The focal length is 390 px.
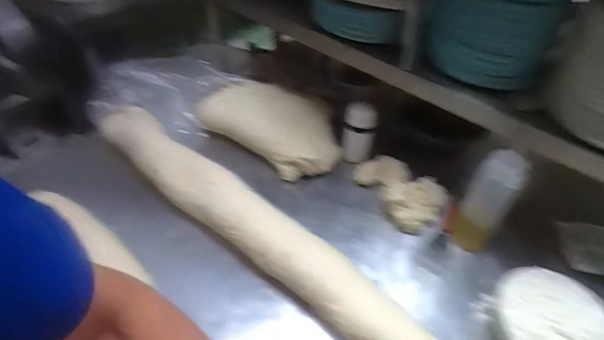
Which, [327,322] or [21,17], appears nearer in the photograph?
[327,322]

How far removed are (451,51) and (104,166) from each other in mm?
1557

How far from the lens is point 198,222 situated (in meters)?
0.851

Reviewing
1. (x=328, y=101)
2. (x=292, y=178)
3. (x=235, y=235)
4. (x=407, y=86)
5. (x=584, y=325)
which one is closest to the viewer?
(x=584, y=325)

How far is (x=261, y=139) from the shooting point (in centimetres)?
107.8

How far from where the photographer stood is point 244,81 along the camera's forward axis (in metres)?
1.153

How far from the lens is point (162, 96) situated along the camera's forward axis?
115.1 centimetres

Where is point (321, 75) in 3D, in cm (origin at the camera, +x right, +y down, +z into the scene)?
(5.6, -26.0, 107.5)

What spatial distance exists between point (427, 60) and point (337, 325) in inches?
21.82

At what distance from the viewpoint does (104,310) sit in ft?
1.211

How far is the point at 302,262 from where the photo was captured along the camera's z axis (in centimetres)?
68.4

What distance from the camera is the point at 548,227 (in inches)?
34.38

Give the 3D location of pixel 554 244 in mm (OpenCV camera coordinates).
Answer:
(581, 172, 861)

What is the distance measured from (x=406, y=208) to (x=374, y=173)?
14.0cm

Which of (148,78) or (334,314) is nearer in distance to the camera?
(334,314)

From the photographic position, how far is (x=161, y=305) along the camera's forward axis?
402 millimetres

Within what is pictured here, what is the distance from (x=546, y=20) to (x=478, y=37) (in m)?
0.118

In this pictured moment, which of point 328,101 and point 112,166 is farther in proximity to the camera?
point 112,166

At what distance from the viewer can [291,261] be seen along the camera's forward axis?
2.281ft

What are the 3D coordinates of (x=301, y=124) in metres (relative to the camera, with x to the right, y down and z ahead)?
(0.001, -0.124, 1.064)

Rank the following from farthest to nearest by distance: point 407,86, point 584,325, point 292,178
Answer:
point 292,178 > point 407,86 > point 584,325

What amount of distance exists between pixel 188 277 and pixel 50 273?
0.478 metres

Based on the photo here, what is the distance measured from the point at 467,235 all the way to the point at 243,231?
1.594 feet
